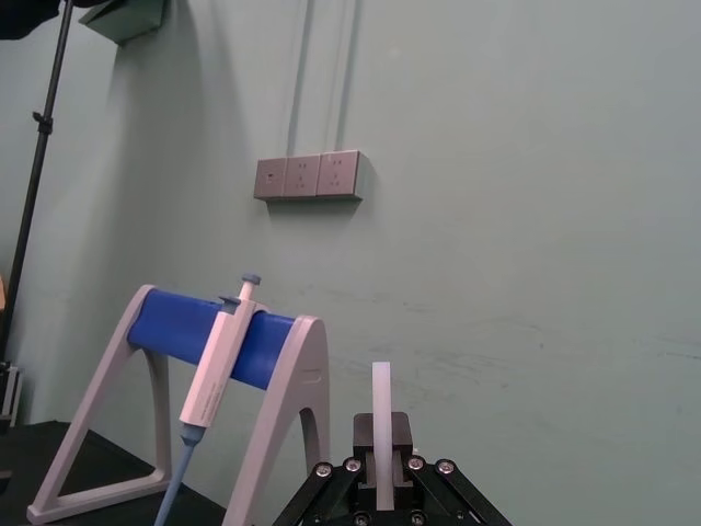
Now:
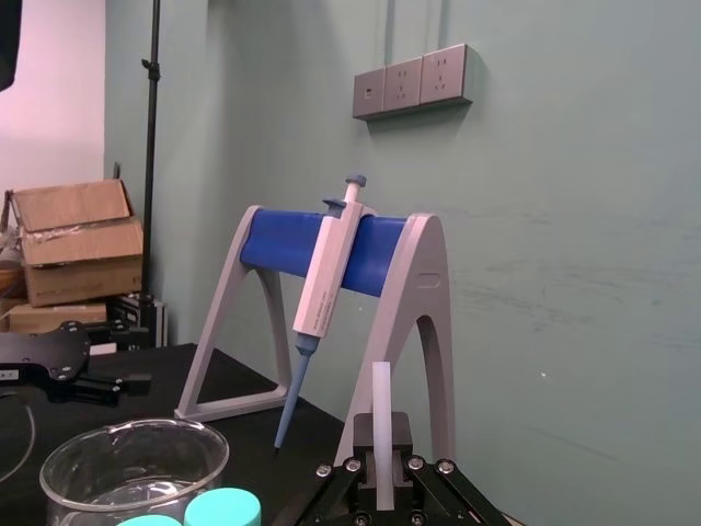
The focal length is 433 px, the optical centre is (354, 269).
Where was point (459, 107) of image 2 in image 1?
[351, 202]
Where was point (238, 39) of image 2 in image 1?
[143, 104]
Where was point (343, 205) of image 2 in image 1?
[237, 302]
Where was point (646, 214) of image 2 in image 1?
[496, 310]
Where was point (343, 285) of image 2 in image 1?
[232, 376]
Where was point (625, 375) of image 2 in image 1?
[482, 449]
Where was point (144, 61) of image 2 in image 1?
[35, 114]
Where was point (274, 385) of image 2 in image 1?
[151, 468]
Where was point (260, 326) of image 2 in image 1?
[137, 397]
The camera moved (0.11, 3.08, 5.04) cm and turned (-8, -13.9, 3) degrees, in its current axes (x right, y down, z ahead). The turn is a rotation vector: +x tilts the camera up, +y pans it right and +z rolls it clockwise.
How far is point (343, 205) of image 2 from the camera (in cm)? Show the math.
Same point in image 1: (237, 302)
Lens distortion: small
With the camera's turn undone = (237, 302) rotated by (8, 13.9, -3) degrees = (345, 244)
Disparity in y = 244 − 205 = 39 px
Pixels from centre = 244 − 269 = -25 px
Depth = (focal length × move down − pixels from centre × move ahead) ÷ disparity = (433 × 3.08 − (-25) × 5.04) ÷ 39 = (1333.64 − (-126)) ÷ 39 = 1459.64 ÷ 39 = 37.4 cm
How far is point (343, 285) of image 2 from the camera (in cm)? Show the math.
Same point in image 1: (232, 376)
Lens distortion: small
With the camera's turn undone = (232, 376) rotated by (8, 13.9, -3) degrees = (346, 314)
Disparity in y = 314 − 285 = 29 px
Pixels from centre = 314 − 269 = 45 px
Depth = (focal length × move down − pixels from centre × move ahead) ÷ disparity = (433 × 3.08 − 45 × 5.04) ÷ 29 = (1333.64 − 226.8) ÷ 29 = 1106.84 ÷ 29 = 38.2 cm
